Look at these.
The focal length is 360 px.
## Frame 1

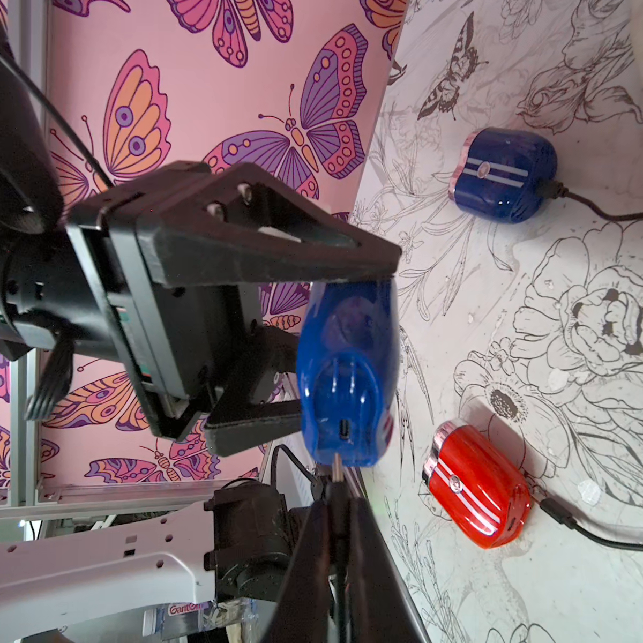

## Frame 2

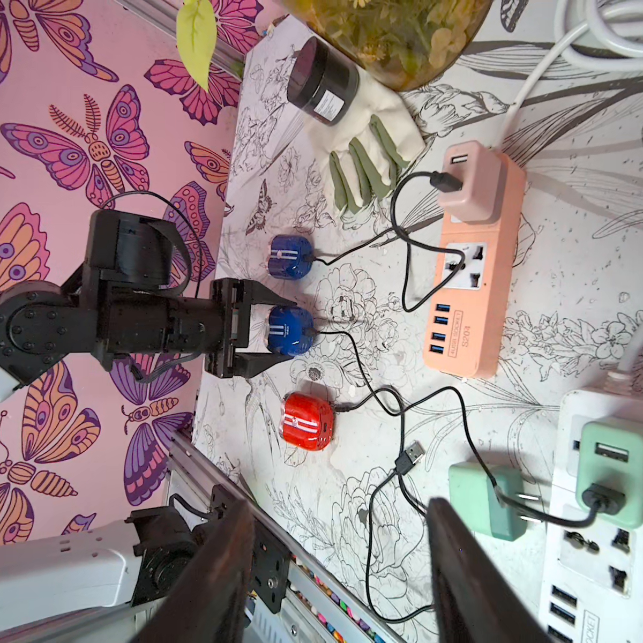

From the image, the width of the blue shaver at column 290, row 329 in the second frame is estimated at 2.4 in.
